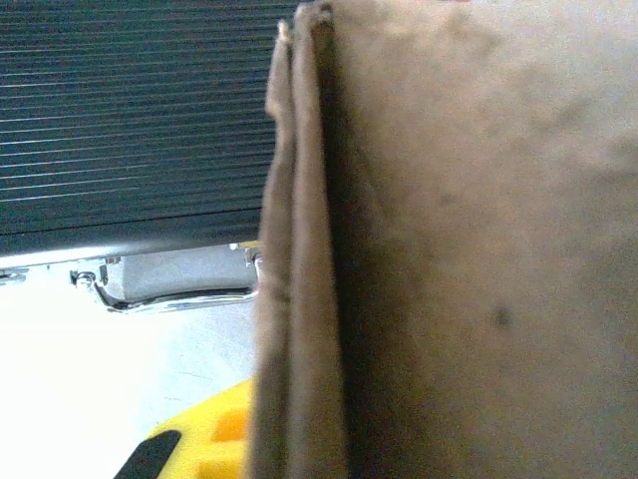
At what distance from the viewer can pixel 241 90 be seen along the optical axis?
0.183 metres

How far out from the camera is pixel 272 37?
18.5 cm

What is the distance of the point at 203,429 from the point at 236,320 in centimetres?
18.8

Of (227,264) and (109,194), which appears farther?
(227,264)

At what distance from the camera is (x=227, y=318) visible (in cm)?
24.8

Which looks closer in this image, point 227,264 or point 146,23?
point 146,23

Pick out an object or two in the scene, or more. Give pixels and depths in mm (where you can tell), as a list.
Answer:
- metal clasp (177,298): 234 mm
- doubled side wall (300,250)
- black ribbed case (131,111): 176 mm

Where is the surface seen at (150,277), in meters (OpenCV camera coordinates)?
(-0.101, 0.023, 0.241)

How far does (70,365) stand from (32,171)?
12.6 cm

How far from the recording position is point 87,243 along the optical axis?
17.7 centimetres

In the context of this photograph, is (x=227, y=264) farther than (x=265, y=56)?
Yes

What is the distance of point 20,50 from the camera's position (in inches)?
6.69

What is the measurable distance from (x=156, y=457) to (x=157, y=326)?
7.90 inches

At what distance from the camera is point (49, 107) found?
0.564 ft

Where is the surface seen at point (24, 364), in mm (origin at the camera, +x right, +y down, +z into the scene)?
(-173, 74, 232)

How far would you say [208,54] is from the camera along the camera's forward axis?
0.181 meters

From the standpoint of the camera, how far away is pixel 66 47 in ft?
0.566

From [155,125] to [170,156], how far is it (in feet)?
0.051
